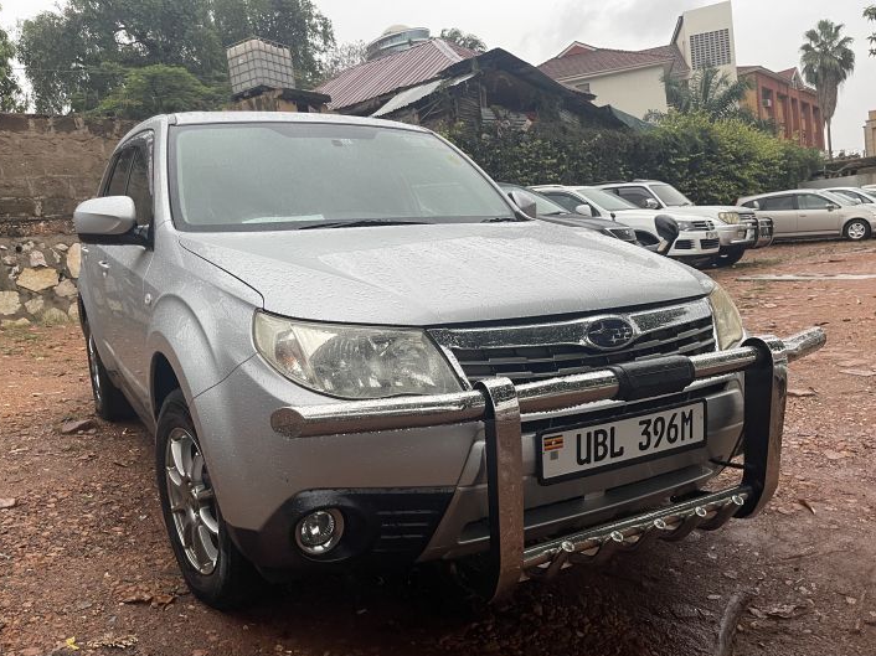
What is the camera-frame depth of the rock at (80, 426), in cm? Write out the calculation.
Opposite edges: (60, 428), (95, 424)
Actual span across the line of sight ~ 20.4 cm
Span in pixels = sqrt((95 - 60)**2 + (428 - 424)**2) = 35 px
Focal length ~ 860 px
Depth = focal length * actual span / span in pixels = 860 * 20.4 / 35 = 501.3 cm
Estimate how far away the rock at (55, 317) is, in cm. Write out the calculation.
Opposite edges: (41, 320), (73, 318)
Actual span across the line of sight ~ 34.3 cm
Span in pixels = sqrt((73 - 41)**2 + (320 - 318)**2) = 32 px
Depth = focal length * actual span / span in pixels = 860 * 34.3 / 32 = 921.8 cm
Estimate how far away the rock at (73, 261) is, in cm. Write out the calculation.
Opposite edges: (74, 243), (72, 279)
Actual span across the line of sight ~ 38.2 cm
Span in pixels = sqrt((74 - 72)**2 + (279 - 243)**2) = 36 px
Depth = focal length * actual span / span in pixels = 860 * 38.2 / 36 = 912.6 cm
